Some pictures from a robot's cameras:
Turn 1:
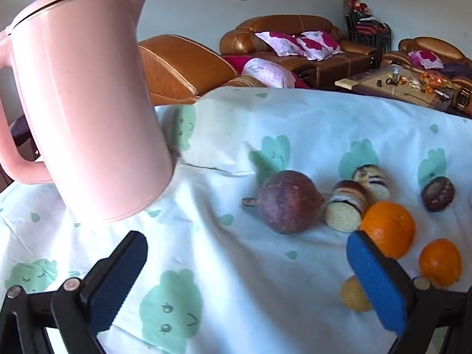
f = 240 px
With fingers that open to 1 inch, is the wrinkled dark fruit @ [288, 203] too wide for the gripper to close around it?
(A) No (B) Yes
B

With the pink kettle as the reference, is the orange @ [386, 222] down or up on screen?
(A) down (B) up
A

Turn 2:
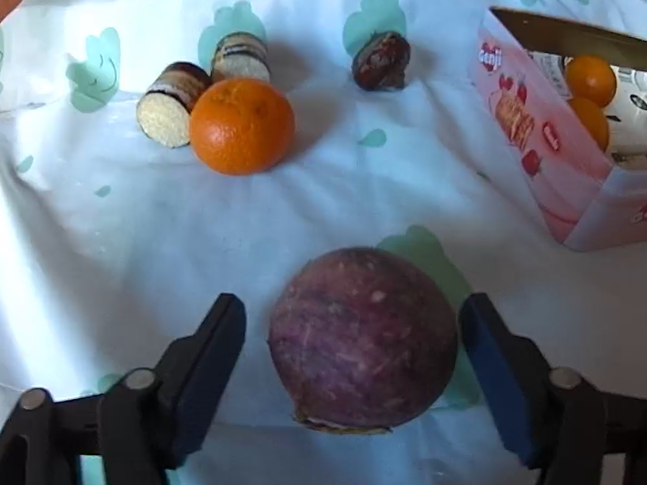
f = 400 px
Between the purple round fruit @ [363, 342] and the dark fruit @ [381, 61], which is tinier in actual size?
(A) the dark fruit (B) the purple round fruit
A

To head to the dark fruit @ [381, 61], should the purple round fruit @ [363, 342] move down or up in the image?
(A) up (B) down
A

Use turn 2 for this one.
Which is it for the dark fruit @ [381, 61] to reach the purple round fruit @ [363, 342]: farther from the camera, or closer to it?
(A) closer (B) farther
A

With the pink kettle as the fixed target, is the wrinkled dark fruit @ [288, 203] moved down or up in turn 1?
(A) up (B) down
A

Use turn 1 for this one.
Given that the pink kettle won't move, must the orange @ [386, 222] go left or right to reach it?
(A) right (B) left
B

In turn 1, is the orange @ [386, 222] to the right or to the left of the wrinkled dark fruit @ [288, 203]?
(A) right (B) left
A

